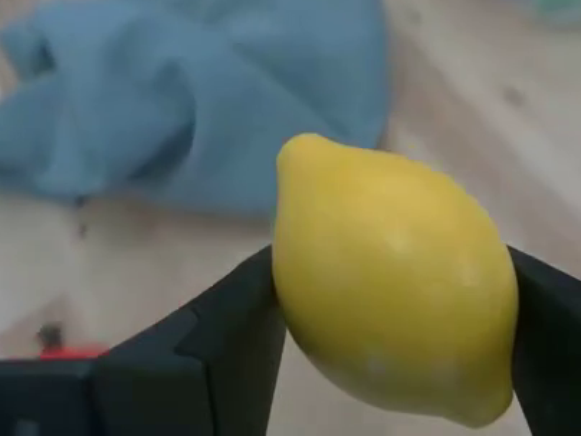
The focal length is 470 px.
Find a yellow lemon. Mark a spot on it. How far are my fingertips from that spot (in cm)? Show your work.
Where the fingertips would meet: pixel (386, 259), depth ≈ 10.9 cm
Yellow lemon: pixel (394, 271), depth ≈ 7.2 cm
Forward = object depth - fingertip depth = 7.2 - 10.9 = -3.7 cm
Right of the fingertips ≈ -0.2 cm
Down from the fingertips ≈ -0.4 cm
Distance = √(forward² + right² + down²) = √((-3.7)² + (-0.2)² + (-0.4)²) = 3.7 cm
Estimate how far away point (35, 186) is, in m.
0.233
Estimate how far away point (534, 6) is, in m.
0.267
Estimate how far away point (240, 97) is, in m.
0.200
